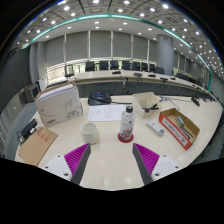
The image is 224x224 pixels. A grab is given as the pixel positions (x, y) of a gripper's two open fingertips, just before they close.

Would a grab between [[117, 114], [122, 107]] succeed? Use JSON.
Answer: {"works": false, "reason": "misses"}

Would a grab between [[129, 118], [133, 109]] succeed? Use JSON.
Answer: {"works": true}

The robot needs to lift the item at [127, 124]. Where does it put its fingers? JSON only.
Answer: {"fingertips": [[119, 112], [138, 113]]}

